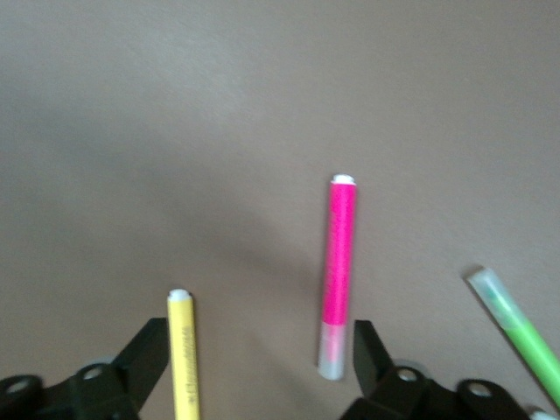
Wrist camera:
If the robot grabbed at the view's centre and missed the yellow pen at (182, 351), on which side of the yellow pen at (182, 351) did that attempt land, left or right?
right
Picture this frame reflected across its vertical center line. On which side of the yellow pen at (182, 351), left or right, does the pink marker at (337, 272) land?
left
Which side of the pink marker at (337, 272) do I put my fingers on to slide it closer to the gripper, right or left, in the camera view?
right
